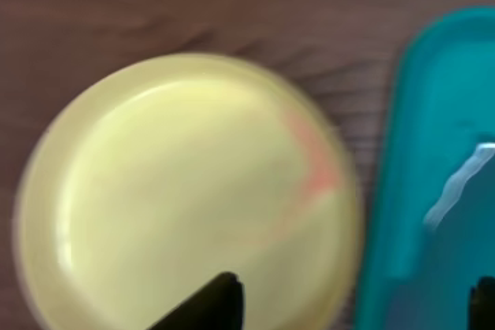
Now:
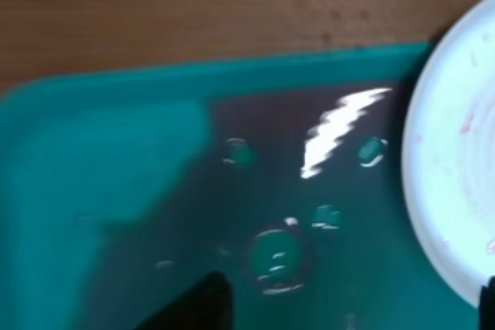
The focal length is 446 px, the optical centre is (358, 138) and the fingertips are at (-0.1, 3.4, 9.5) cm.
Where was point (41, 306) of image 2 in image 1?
[422, 182]
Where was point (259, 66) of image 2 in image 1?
out of view
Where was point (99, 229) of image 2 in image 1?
[474, 136]
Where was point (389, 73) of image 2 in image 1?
out of view
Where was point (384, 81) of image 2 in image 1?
out of view
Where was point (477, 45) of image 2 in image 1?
out of view
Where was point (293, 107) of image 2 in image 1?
out of view
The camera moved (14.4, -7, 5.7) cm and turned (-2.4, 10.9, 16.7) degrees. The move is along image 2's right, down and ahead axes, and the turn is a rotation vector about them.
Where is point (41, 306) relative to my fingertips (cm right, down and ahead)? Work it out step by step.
Same point in image 1: (422, 182)
Lens distortion: small
Without the rotation = (422, 182) rotated by (2.4, -10.9, -16.7) degrees = (345, 155)
Shift in x = 345 - 41 = 304 px
Pixels from centre = 345 - 358 = -13 px
Depth = (focal length * move right - pixels from centre * move ahead) / shift = (446 * 14.4 - (-13) * 5.7) / 304 = (6422.4 - (-74.1)) / 304 = 6496.5 / 304 = 21.4 cm
Right of the camera: about -15.4 cm
Down from the camera: about 8.1 cm
From the fingertips = (right, down, depth) - fingertips = (-15.4, 8.1, 21.4) - (-0.1, 3.4, 9.5) = (-15.3, 4.7, 11.9) cm
Between the fingers? no
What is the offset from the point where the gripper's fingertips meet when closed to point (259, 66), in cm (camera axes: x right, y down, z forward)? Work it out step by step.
Same point in image 1: out of view, so can't triangulate
Depth: about 22.6 cm
Right of the camera = (x - centre x) * depth / focal length = (259 - 358) * 22.6 / 446 = -5.0 cm
Down from the camera = (y - centre y) * depth / focal length = (66 - 138) * 22.6 / 446 = -3.6 cm
From the fingertips = (right, down, depth) - fingertips = (-5.0, -3.6, 22.6) - (-0.1, 3.4, 9.5) = (-4.9, -7.0, 13.1) cm
Between the fingers? no
